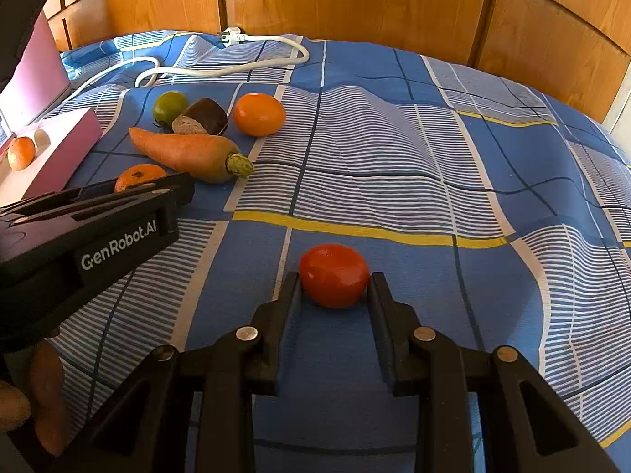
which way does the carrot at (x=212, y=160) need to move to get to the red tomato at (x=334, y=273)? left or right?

right

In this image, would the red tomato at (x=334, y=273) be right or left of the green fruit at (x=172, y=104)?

right

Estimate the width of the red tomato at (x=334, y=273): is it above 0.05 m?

no

